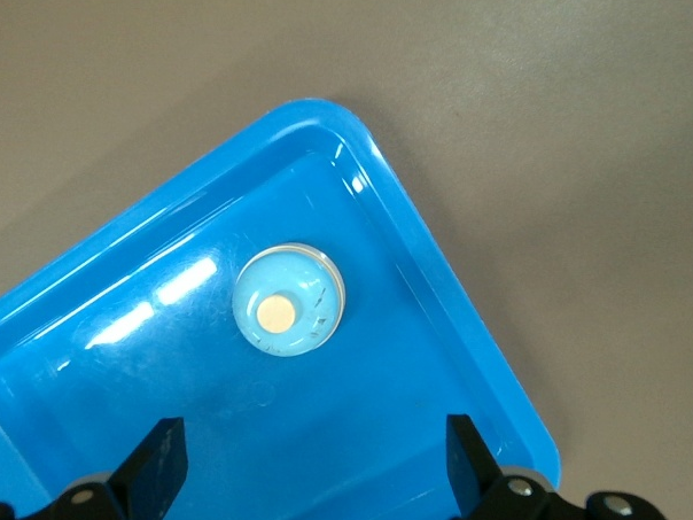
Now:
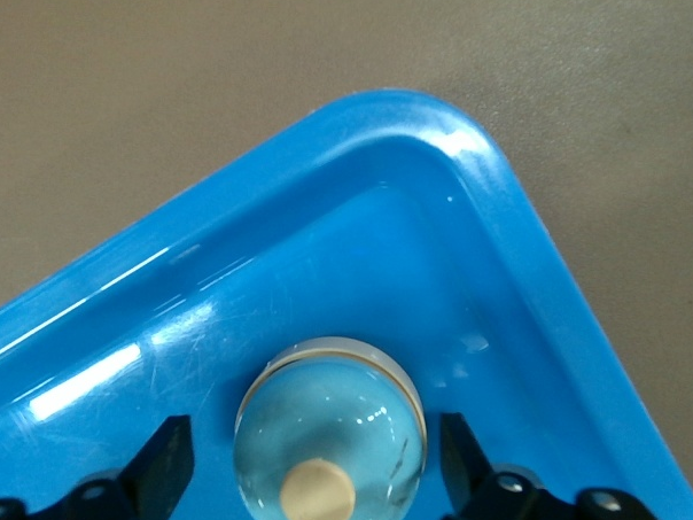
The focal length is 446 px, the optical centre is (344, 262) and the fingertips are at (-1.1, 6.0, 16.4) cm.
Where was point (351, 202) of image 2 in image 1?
[294, 164]
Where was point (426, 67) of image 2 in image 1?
[338, 80]
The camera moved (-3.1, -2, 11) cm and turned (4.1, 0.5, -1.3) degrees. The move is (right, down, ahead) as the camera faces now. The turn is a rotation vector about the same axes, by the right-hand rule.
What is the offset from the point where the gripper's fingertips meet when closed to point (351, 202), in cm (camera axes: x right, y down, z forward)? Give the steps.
In image 1: (294, 164)
Lens distortion: small
Without the rotation = (294, 164) rotated by (-4.1, -0.5, 1.3) degrees = (293, 196)
Shift in x = 293 - 351 = -58 px
Pixels from centre = 293 - 344 = -51 px
Depth = (focal length * move right - pixels from centre * move ahead) / shift = (446 * (-3.1) - (-51) * 11) / (-58) = (-1382.6 - (-561)) / (-58) = -821.6 / (-58) = 14.2 cm
Right of the camera = (x - centre x) * depth / focal length = (351 - 344) * 14.2 / 446 = 0.2 cm
Down from the camera = (y - centre y) * depth / focal length = (202 - 262) * 14.2 / 446 = -1.9 cm
From the fingertips = (right, down, depth) - fingertips = (0.2, -1.9, 14.2) - (-1.1, 6.0, 16.4) = (1.3, -7.9, -2.2) cm
Between the fingers? no
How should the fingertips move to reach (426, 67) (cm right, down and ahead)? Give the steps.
In image 1: (338, 80)
Lens distortion: small
Without the rotation = (338, 80) rotated by (-4.1, -0.5, 1.3) degrees = (338, 116)
Shift in x = 338 - 426 = -88 px
Pixels from centre = 338 - 344 = -6 px
Depth = (focal length * move right - pixels from centre * move ahead) / shift = (446 * (-3.1) - (-6) * 11) / (-88) = (-1382.6 - (-66)) / (-88) = -1316.6 / (-88) = 15.0 cm
Right of the camera = (x - centre x) * depth / focal length = (426 - 344) * 15.0 / 446 = 2.8 cm
Down from the camera = (y - centre y) * depth / focal length = (67 - 262) * 15.0 / 446 = -6.6 cm
From the fingertips = (right, down, depth) - fingertips = (2.8, -6.6, 15.0) - (-1.1, 6.0, 16.4) = (3.9, -12.6, -1.4) cm
Between the fingers? no
